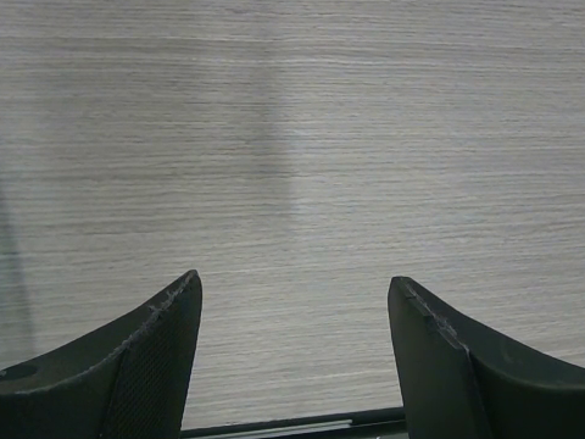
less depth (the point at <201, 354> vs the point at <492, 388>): The point at <492, 388>
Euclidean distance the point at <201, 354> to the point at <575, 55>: 29.1 cm
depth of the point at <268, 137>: 26.7 cm
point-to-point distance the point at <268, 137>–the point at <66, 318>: 15.3 cm
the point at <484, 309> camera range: 31.6 cm
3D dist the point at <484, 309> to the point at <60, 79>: 28.7 cm
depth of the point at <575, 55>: 28.5 cm
